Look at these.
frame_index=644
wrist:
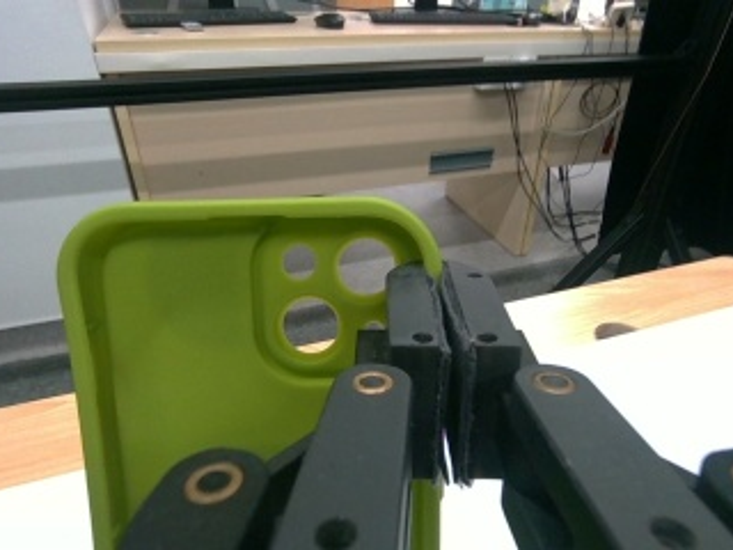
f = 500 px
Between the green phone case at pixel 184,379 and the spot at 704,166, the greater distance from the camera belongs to the spot at 704,166.
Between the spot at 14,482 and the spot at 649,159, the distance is 1.50 m.
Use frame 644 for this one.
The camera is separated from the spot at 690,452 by 0.32 m.
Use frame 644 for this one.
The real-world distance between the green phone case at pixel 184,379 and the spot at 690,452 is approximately 0.34 m.
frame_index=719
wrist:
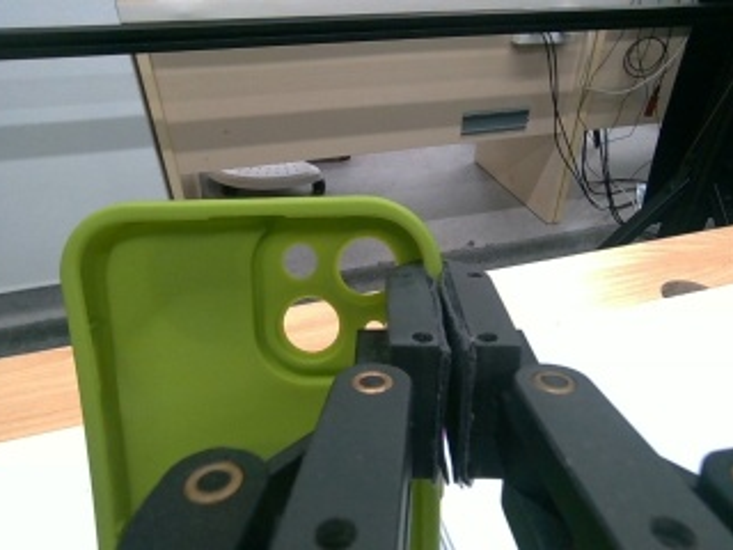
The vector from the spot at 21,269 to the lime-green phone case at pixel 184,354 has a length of 1.45 m.
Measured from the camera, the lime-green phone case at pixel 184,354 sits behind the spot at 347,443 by 0.05 m.
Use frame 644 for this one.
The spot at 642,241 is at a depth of 1.42 m.
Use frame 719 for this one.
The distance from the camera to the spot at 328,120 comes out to 1.32 m.
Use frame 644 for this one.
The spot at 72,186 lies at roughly 1.19 m from the camera.
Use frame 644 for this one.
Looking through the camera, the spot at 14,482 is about 0.33 m away.
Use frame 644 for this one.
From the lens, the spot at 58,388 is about 1.25 m away.
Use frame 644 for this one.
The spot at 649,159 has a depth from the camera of 1.34 m.
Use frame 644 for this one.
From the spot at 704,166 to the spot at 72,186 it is 1.61 m.
